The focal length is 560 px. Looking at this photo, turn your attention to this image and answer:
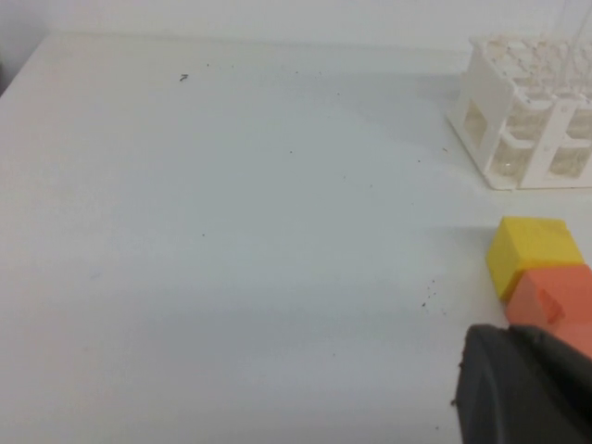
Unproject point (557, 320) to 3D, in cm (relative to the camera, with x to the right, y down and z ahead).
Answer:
(11.9, 4.5, 25.8)

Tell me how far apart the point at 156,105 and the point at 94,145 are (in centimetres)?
7.7

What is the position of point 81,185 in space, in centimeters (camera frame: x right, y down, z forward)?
(-14.8, -2.5, 39.3)

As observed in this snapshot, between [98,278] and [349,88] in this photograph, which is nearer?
[98,278]

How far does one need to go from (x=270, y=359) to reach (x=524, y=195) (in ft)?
0.712

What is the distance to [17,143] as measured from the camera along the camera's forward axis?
1.422 feet

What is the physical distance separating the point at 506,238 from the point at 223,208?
17.9 centimetres

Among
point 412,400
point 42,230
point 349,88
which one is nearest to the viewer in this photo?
point 412,400

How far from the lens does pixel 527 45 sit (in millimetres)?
423

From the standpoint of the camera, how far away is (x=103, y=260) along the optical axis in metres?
0.337

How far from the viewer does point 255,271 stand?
329mm

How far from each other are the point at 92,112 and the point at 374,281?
292 mm

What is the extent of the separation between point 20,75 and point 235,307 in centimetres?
36.1

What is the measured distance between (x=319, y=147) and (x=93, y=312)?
21.0cm

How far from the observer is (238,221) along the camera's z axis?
0.366 meters

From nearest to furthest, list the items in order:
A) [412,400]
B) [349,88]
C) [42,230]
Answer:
1. [412,400]
2. [42,230]
3. [349,88]

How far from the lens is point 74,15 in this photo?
0.579 meters

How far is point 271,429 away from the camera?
249mm

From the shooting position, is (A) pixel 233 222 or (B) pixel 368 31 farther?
(B) pixel 368 31

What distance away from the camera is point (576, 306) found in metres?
0.259

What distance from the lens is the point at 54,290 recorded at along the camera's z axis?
0.317 meters

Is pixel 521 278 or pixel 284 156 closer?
pixel 521 278

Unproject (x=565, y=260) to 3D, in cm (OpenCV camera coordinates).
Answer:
(13.5, 1.9, 28.5)
